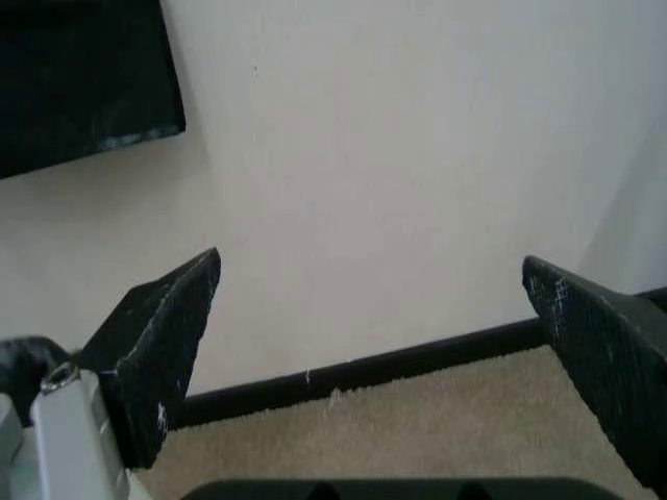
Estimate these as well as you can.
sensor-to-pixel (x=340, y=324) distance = 23.0 inches
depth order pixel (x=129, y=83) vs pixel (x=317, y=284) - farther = Pixel (x=317, y=284)
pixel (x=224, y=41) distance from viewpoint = 15.6 inches
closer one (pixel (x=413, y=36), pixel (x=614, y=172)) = Pixel (x=413, y=36)
